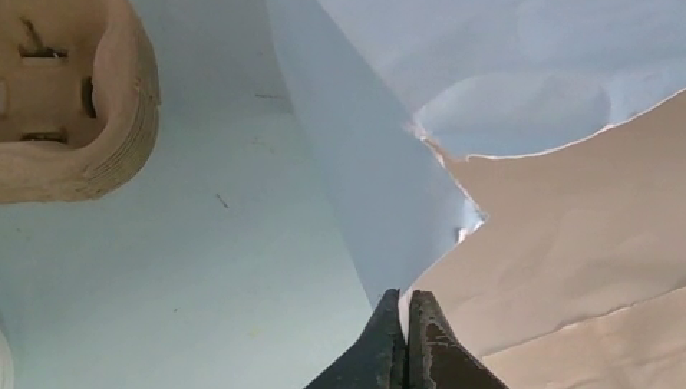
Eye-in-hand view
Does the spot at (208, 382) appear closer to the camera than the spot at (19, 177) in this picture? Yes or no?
no
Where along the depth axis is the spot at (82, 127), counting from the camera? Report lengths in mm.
323 millimetres
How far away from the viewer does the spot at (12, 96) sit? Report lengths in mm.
325 millimetres
